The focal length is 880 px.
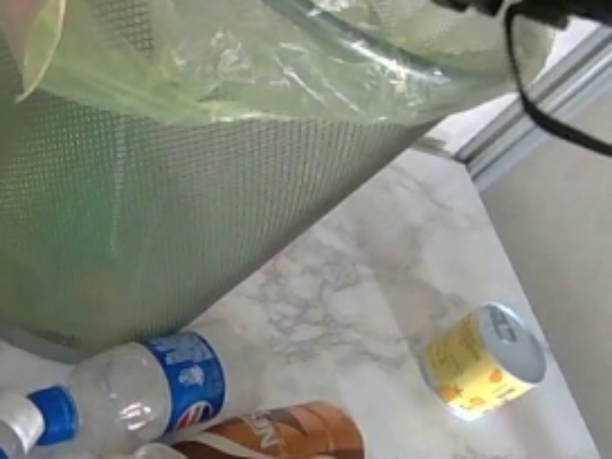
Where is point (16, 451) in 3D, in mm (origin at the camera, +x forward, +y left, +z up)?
(402, 138, -106)

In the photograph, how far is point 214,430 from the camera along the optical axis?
19.81 inches

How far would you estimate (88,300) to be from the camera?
46.6 cm

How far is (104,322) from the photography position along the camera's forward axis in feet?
1.59

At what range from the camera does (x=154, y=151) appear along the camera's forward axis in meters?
0.38

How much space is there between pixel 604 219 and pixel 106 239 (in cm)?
64.8

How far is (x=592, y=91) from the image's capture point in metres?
0.96

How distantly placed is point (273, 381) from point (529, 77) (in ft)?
0.94

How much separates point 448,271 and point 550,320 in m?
0.17

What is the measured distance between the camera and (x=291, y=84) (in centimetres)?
33.4

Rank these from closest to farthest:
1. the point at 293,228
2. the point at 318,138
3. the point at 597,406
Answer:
the point at 318,138
the point at 293,228
the point at 597,406

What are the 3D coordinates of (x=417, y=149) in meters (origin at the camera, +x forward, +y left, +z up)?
(0.997, -0.116, 0.084)

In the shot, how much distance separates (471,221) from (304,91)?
625 mm

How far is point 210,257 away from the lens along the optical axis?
455 mm

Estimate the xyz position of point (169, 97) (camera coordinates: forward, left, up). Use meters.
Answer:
(0.351, 0.054, 0.052)

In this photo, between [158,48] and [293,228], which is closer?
[158,48]

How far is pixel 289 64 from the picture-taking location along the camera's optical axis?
32.7 centimetres

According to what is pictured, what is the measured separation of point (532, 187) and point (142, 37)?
0.75 meters

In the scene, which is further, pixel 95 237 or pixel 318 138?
pixel 95 237

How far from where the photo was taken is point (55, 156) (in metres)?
0.40

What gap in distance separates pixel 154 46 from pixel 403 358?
45.4 centimetres

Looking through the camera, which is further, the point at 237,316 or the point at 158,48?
the point at 237,316

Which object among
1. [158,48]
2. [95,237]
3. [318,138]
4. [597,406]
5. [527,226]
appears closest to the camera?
[158,48]
